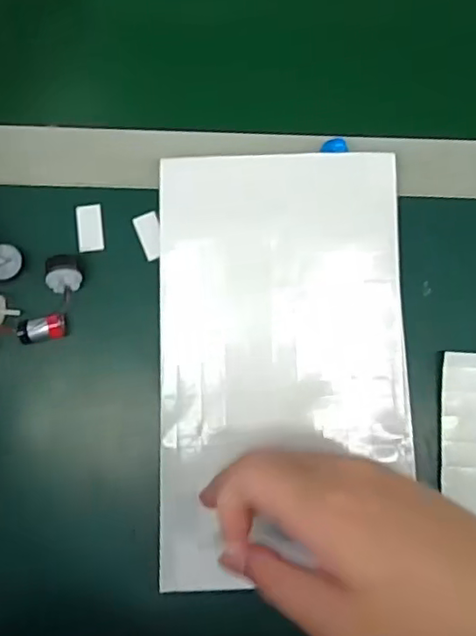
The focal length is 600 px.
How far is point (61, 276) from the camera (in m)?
0.365
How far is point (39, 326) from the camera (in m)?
0.363
